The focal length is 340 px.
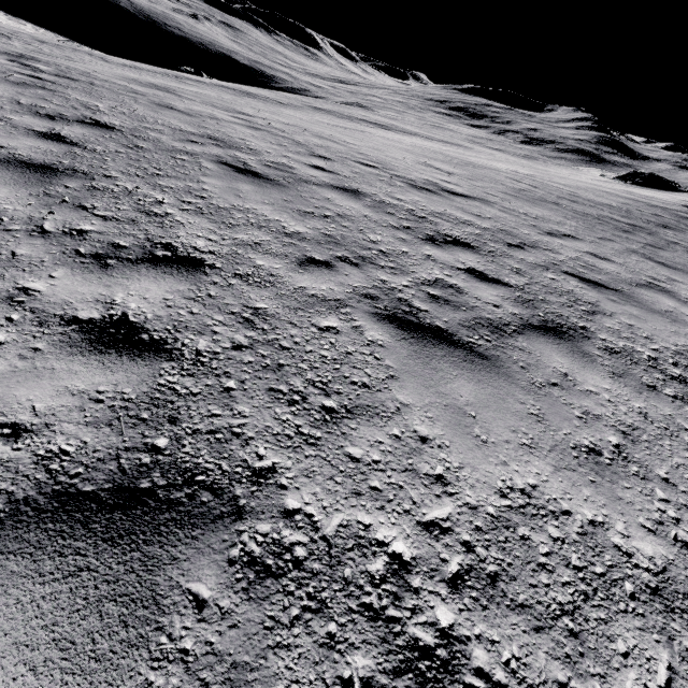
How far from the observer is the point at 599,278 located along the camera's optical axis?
5734 millimetres

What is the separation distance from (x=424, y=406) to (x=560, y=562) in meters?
1.09

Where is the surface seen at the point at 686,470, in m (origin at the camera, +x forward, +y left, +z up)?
(2.59, -2.58, -0.95)

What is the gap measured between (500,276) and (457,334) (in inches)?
78.2

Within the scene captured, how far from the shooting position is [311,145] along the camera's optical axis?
27.3 feet

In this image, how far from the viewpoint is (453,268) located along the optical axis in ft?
14.8

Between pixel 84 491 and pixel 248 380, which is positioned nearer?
pixel 84 491

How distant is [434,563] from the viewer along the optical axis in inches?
63.9

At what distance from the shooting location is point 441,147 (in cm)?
3856

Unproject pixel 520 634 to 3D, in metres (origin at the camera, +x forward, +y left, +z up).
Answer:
(1.49, -0.77, -1.26)

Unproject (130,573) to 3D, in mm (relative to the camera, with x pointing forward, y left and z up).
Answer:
(1316, 817, -878)

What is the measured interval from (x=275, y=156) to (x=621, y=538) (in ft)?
23.8

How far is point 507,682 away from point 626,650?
65cm

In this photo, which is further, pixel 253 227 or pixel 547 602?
pixel 253 227

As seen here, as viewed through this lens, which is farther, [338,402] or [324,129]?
[324,129]

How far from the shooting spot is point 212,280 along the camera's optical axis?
9.60 feet

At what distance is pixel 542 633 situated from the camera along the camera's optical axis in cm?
151

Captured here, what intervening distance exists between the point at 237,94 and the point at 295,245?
46.5 m

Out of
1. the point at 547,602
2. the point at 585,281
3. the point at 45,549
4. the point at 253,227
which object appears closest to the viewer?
the point at 45,549

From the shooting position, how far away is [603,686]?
1423mm

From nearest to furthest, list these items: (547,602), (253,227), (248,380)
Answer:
(547,602)
(248,380)
(253,227)

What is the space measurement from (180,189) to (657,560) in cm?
539

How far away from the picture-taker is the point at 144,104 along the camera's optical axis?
7.21 meters
